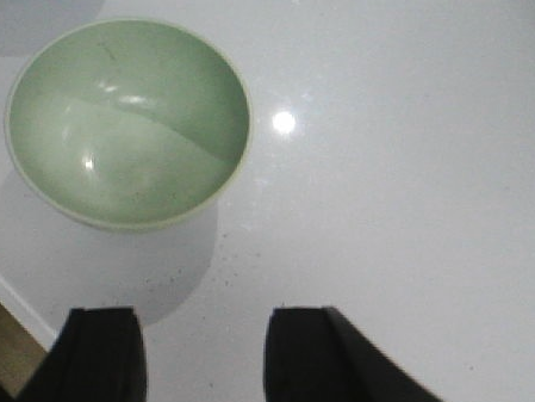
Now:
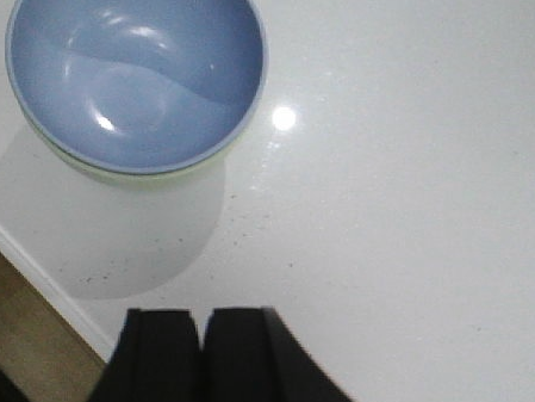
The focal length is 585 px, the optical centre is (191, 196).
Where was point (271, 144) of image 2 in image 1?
[262, 182]
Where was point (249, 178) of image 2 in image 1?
[240, 216]
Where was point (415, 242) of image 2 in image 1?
[405, 280]
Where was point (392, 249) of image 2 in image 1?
[382, 288]
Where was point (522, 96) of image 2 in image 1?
[511, 130]
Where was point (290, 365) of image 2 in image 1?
on the gripper
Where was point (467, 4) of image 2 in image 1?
[457, 37]
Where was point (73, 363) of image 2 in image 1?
hidden
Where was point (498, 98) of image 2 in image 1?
[487, 132]
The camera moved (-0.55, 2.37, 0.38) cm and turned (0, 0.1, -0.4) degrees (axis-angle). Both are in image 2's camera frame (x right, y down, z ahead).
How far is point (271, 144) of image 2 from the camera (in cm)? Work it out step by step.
Same point in image 1: (262, 182)
Lens distortion: small
Corrected for the turn = (262, 182) rotated by (0, -0.1, 0.4) degrees = (261, 182)
Parallax in y = 182 - 144 = 38 px
Pixels from centre = 182 - 196 = -14 px
Depth = (focal length × move down - pixels from centre × move ahead) / parallax = (585 × 2.37 - (-14) × 0.38) / 38 = (1386.45 - (-5.32)) / 38 = 1391.77 / 38 = 36.6 cm
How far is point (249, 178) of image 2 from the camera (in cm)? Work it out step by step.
Same point in image 1: (240, 216)
Lens distortion: small
Corrected for the turn = (240, 216) rotated by (0, -0.1, 0.4) degrees = (239, 216)
Parallax in y = 216 - 178 = 38 px
Pixels from centre = 216 - 196 = 20 px
Depth = (focal length × move down - pixels from centre × move ahead) / parallax = (585 × 2.37 - 20 × 0.38) / 38 = (1386.45 - 7.6) / 38 = 1378.85 / 38 = 36.3 cm
